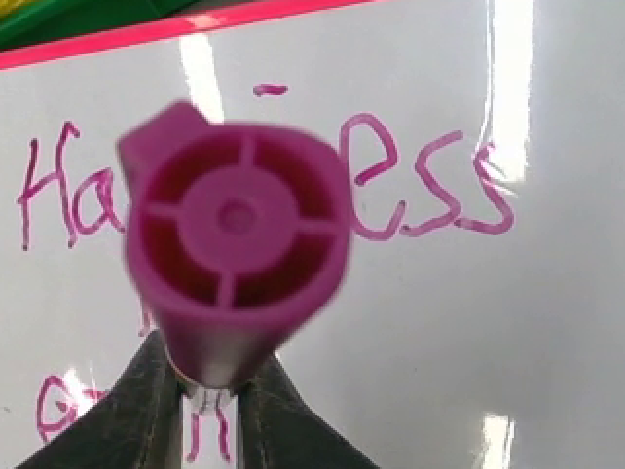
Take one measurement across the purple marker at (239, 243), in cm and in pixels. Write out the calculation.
Real size ≈ 1.6 cm
Endpoints: (125, 252), (348, 235)
Size in pixels = √((348 − 125)² + (252 − 235)²) = 224 px
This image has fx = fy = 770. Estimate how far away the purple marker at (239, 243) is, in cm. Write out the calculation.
Distance from the camera = focal length × real size / size in pixels = 770 × 1.6 / 224 = 5.5 cm
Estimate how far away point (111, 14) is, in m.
0.509
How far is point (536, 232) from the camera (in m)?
0.183
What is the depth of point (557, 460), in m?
0.187
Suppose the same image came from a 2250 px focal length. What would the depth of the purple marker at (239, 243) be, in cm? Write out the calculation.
Distance from the camera = focal length × real size / size in pixels = 2250 × 1.6 / 224 = 16.1 cm
